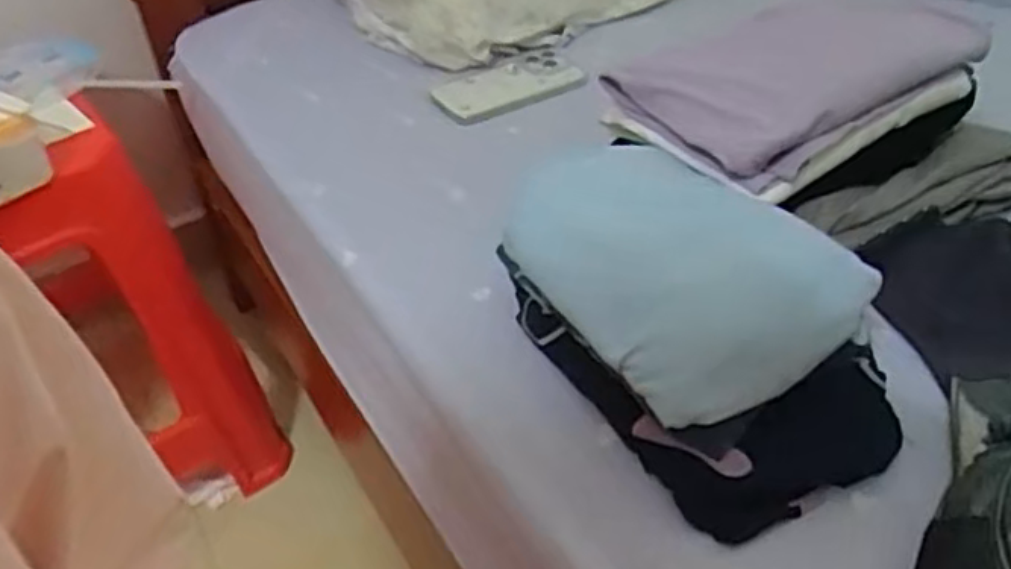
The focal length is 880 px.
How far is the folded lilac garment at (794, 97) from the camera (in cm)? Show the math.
Edge pixels: (649, 141), (978, 21)
Physical size ~ 24.9 cm
Apparent size = sqrt((978 - 649)**2 + (141 - 21)**2) = 350 px
Distance from the camera = focal length * physical size / apparent size = 880 * 24.9 / 350 = 62.6 cm
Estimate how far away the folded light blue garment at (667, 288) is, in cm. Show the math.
Edge pixels: (555, 158), (786, 392)
Physical size ~ 19.4 cm
Apparent size = sqrt((786 - 555)**2 + (392 - 158)**2) = 329 px
Distance from the camera = focal length * physical size / apparent size = 880 * 19.4 / 329 = 51.9 cm
